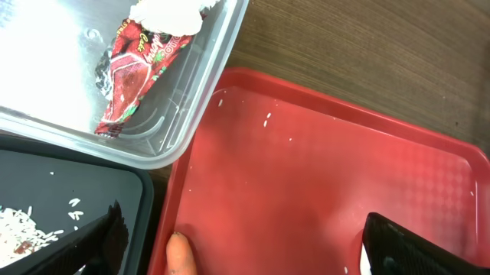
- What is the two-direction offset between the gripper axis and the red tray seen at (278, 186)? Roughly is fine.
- right 3 cm, down 8 cm
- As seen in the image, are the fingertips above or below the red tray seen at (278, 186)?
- below
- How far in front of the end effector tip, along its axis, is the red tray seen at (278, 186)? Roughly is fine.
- 13 cm
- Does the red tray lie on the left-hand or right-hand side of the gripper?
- right
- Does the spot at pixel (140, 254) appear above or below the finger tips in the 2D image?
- below
